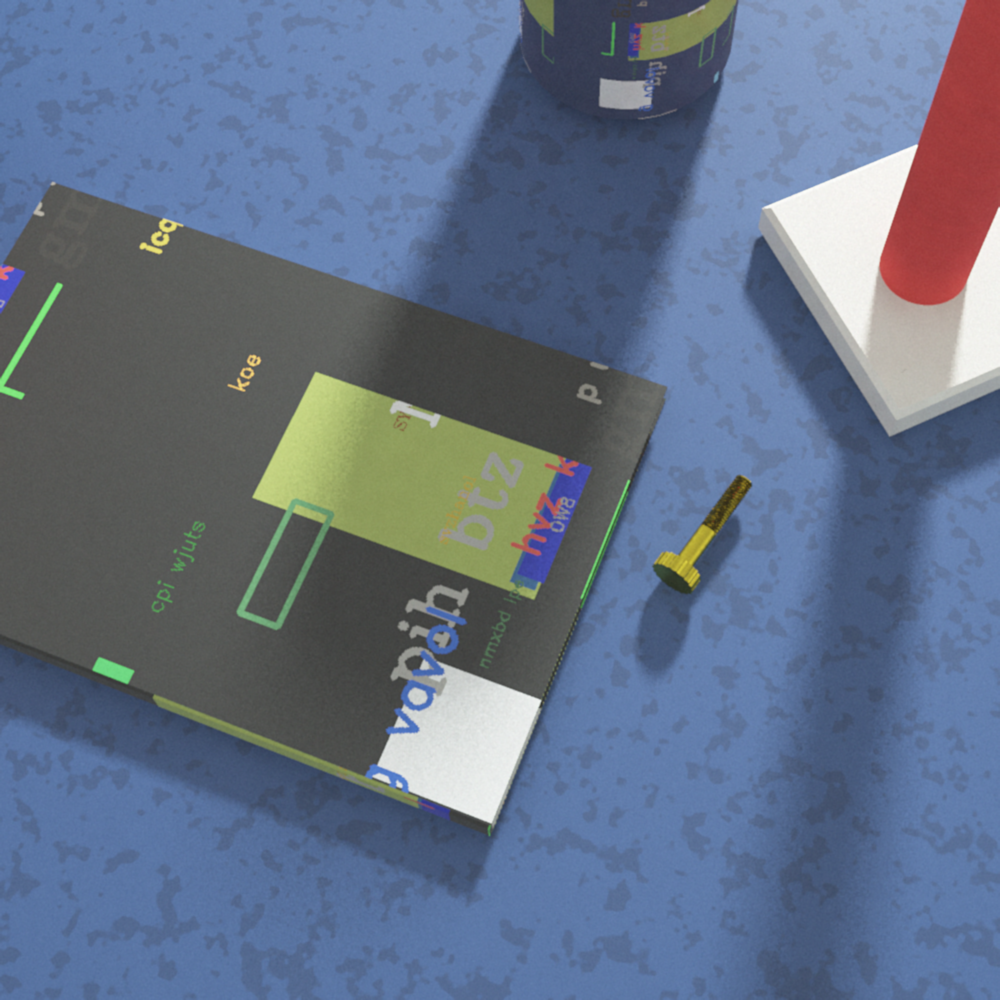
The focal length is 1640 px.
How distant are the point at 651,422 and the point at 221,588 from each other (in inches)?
5.55

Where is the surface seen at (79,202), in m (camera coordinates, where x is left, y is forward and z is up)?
(0.141, 0.550, 0.100)

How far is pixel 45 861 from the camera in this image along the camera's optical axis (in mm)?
467

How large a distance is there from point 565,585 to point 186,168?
204 millimetres

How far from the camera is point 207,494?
1.651 feet

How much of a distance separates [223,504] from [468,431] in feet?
0.258

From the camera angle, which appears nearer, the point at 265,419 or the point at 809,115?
the point at 265,419

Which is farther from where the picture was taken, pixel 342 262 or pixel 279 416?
pixel 342 262

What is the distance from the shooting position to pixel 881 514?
0.505 meters

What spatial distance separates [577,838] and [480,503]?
105 mm

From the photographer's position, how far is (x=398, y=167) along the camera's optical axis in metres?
0.563

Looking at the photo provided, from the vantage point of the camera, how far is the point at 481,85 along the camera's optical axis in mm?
577

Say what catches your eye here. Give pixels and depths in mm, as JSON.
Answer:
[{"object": "bolt", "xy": [684, 562], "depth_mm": 484}]

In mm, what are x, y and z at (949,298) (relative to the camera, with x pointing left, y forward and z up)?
(-142, 517, 63)

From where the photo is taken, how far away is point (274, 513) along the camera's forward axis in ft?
1.641

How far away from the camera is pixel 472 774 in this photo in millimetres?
465

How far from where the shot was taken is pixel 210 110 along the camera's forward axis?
1.887ft

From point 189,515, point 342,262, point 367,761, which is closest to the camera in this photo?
point 367,761
